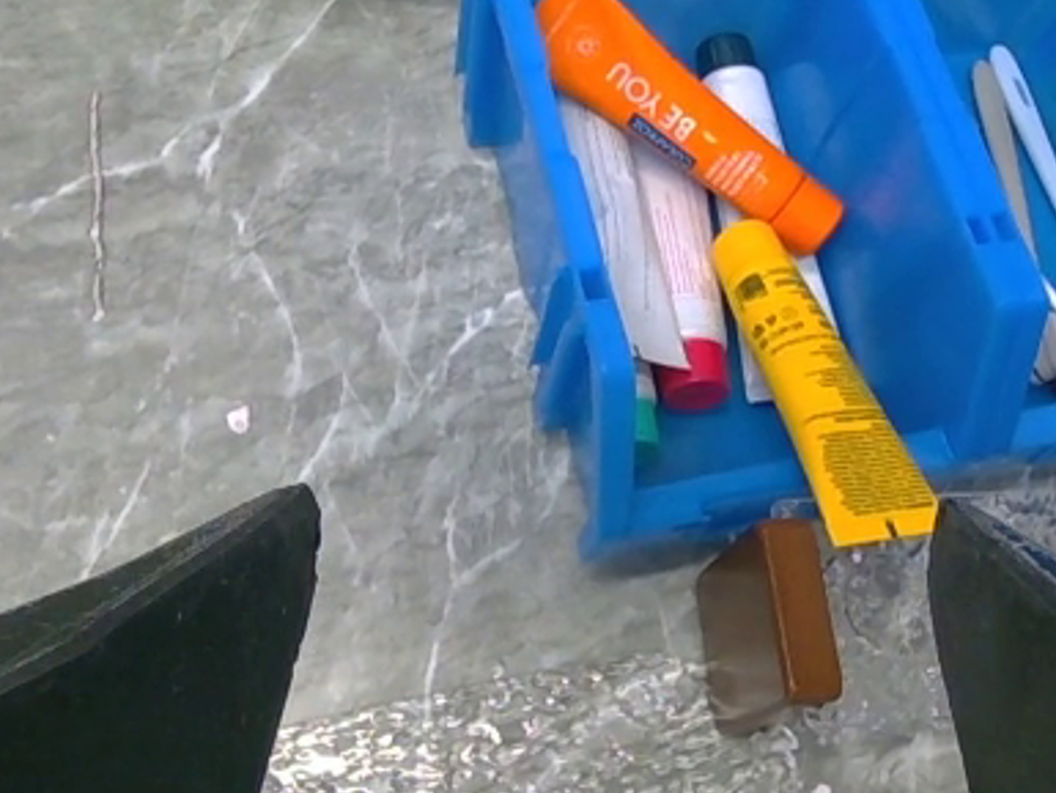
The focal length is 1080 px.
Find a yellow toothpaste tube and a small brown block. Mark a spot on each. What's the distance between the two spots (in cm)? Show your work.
Yellow toothpaste tube: pixel (818, 391), depth ≈ 38.3 cm
Small brown block: pixel (774, 618), depth ≈ 33.5 cm
Offset across the image ≈ 7.4 cm
Depth offset = 38.3 − 33.5 = 4.8 cm
Total distance = √(offset across the image² + depth offset²) = √(7.4² + 4.8²) = 8.8 cm
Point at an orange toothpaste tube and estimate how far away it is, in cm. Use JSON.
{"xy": [681, 100], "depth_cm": 43.0}
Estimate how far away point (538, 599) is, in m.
0.403
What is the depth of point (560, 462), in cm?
42.5
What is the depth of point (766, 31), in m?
0.489
